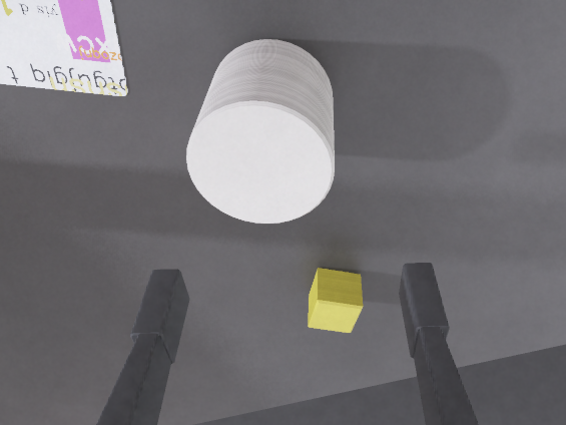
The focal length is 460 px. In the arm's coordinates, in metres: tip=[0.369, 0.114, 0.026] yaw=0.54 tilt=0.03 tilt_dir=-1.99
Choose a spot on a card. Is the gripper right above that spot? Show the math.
Card: at (58, 46)
Spot straight below the gripper: (298, 198)
Gap right in the image ≈ -0.108 m
Gap up in the image ≈ 0.041 m
Image right, in the arm's axes = (cos(yaw), sin(yaw)) = (cos(0.54), sin(0.54)) = (0.858, 0.514)
Image up, in the arm's axes = (-sin(yaw), cos(yaw)) = (-0.514, 0.858)
Move = gap right · image right + gap up · image up = -0.108 · (0.858, 0.514) + 0.041 · (-0.514, 0.858) = (-0.114, -0.020) m
Goal = tip + move = (0.369, 0.114) + (-0.114, -0.020) = (0.255, 0.094) m
Distance to move = √((-0.114)² + (-0.020)²) = 0.116 m
Lined up (within 0.02 m)? 0.116 ≥ 0.02, so no
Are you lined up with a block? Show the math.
Block: at (335, 300)
Spot straight below the gripper: (298, 198)
Gap right in the image ≈ 0.016 m
Gap up in the image ≈ -0.109 m
Image right, in the arm's axes = (cos(yaw), sin(yaw)) = (cos(0.54), sin(0.54)) = (0.858, 0.514)
Image up, in the arm's axes = (-sin(yaw), cos(yaw)) = (-0.514, 0.858)
Move = gap right · image right + gap up · image up = 0.016 · (0.858, 0.514) + (-0.109) · (-0.514, 0.858) = (0.070, -0.085) m
Goal = tip + move = (0.369, 0.114) + (0.070, -0.085) = (0.439, 0.029) m
Distance to move = √(0.070² + (-0.085)²) = 0.110 m
Lined up (within 0.02 m)? 0.110 ≥ 0.02, so no
